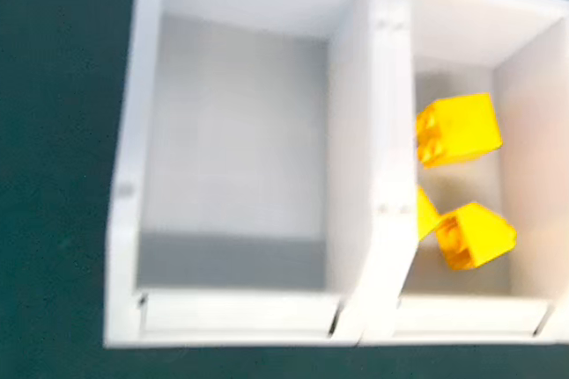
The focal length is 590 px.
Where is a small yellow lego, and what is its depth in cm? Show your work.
Pixel: (476, 235)
Opposite edges: (442, 250), (504, 219)
Size in pixels = √((504 - 442)² + (250 - 219)²) = 69 px
Actual size ≈ 4.0 cm
Depth = focal length · actual size / size in pixels = 590 · 4.0 / 69 = 34.2 cm
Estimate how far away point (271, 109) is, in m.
0.345
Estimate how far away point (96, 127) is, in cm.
31.2
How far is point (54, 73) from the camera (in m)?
0.311
